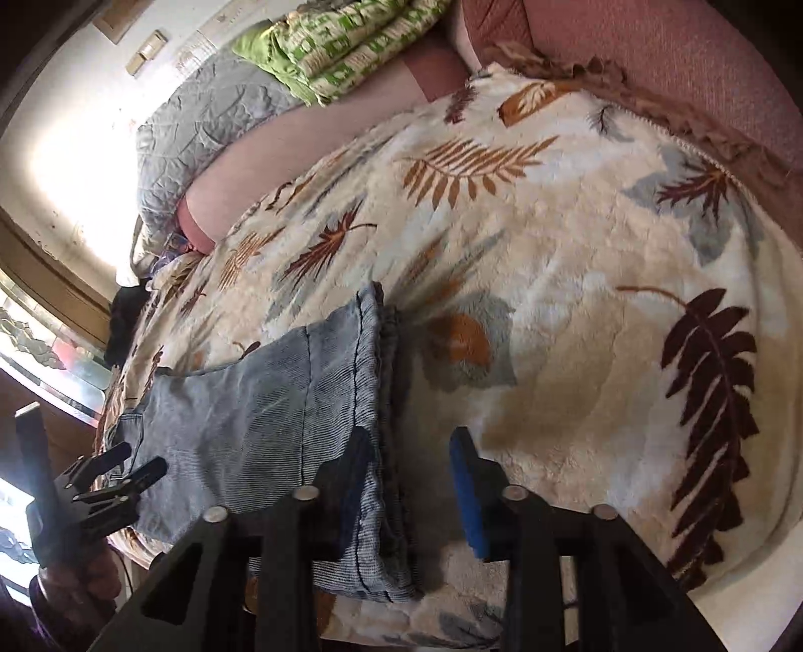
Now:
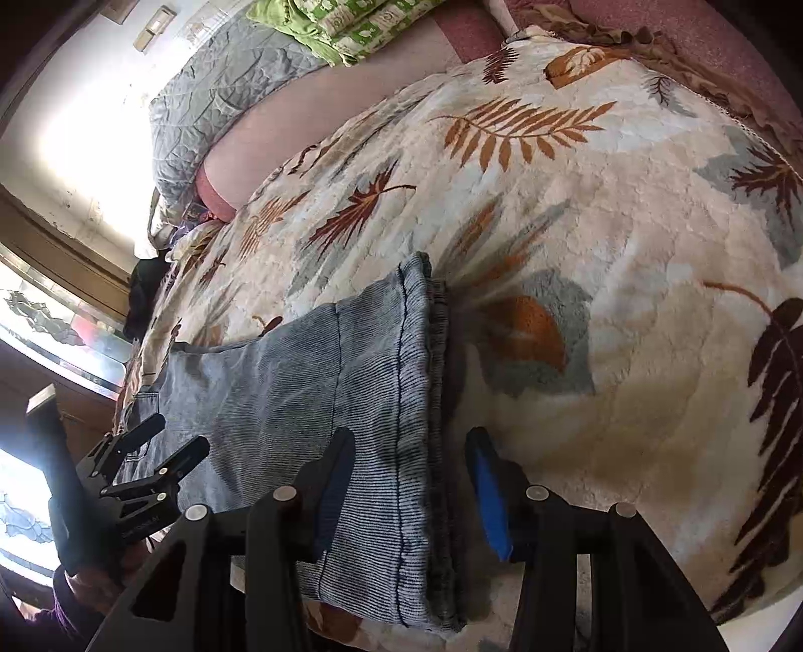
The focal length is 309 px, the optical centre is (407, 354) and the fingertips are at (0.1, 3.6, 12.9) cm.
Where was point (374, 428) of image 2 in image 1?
[336, 424]
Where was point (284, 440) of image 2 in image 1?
[263, 443]
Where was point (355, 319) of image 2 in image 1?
[322, 338]
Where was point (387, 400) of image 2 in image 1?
[346, 400]
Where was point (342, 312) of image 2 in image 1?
[312, 333]
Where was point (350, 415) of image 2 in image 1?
[318, 415]
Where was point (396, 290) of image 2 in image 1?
[354, 313]
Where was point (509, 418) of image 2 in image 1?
[447, 408]
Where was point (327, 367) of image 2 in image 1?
[299, 380]
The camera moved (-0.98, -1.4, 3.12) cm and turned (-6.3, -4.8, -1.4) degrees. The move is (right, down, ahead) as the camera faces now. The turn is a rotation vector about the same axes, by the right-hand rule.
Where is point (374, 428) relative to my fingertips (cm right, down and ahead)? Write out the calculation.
Same point in image 1: (336, 424)
Lens distortion: small
With the camera's turn undone = (336, 424) rotated by (6.3, 4.8, 1.4) degrees = (363, 387)
Disparity in y = 387 − 428 = -41 px
Pixels from centre = 387 − 354 = 33 px
Depth = (focal length × move down − pixels from centre × move ahead) ÷ disparity = (309 × (-1.4) − 33 × 3.12) ÷ (-41) = (-432.6 − 102.96) ÷ (-41) = -535.56 ÷ (-41) = 13.1 cm
Right of the camera = (x − centre x) × depth ÷ focal length = (374 − 407) × 13.1 ÷ 309 = -1.4 cm
Down from the camera = (y − centre y) × depth ÷ focal length = (428 − 354) × 13.1 ÷ 309 = 3.1 cm
From the fingertips = (right, down, depth) − fingertips = (-1.4, 3.1, 13.1) − (0.1, 3.6, 12.9) = (-1.5, -0.5, 0.2) cm
Would the fingertips close on that exact spot? yes
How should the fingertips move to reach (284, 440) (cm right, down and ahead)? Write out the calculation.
Same point in image 1: (263, 443)
Lens distortion: too large to triangulate
Estimated depth ≈ 16.4 cm
Right of the camera ≈ -7.1 cm
Down from the camera ≈ 5.0 cm
From the fingertips = (right, down, depth) − fingertips = (-7.1, 5.0, 16.4) − (0.1, 3.6, 12.9) = (-7.2, 1.4, 3.5) cm
Would the fingertips close on that exact spot? no
